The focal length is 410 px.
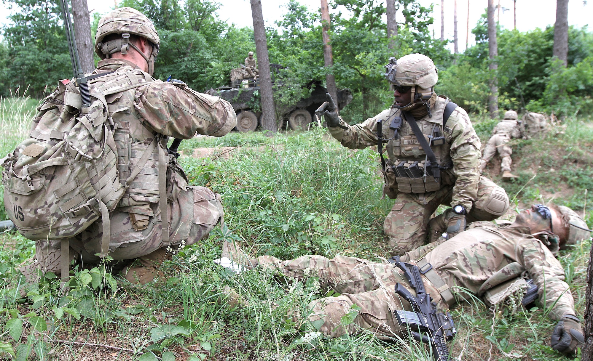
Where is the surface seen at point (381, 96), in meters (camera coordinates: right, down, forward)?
(2.01, -1.99, 9.86)

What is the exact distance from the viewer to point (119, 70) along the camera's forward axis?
225 cm

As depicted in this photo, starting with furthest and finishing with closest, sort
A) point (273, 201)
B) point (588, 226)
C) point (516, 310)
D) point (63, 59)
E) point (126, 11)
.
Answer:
point (63, 59) → point (588, 226) → point (273, 201) → point (516, 310) → point (126, 11)

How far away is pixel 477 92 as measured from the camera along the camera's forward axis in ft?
41.3

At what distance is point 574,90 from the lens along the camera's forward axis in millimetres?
11836

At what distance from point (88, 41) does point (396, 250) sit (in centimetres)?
534

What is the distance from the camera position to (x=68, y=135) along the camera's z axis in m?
1.93

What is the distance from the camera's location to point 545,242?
126 inches

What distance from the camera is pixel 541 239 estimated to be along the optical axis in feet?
10.6

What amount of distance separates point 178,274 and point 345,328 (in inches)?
39.9

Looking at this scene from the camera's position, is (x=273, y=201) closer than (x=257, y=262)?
No

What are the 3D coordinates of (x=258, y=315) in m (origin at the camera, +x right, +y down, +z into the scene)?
(-0.20, 0.73, 2.22)

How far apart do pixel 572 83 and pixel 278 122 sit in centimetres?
814

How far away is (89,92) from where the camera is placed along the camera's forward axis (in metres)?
2.07

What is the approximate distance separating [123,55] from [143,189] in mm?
776

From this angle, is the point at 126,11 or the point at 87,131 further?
the point at 126,11

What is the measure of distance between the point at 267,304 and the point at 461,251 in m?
1.52

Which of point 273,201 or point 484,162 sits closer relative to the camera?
point 273,201

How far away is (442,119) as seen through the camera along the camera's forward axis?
3.76 meters

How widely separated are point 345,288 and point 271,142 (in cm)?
294

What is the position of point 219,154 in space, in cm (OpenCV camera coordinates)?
(-87, -30, 473)

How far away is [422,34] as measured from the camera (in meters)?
12.8

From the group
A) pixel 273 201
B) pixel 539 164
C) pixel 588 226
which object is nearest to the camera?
pixel 273 201
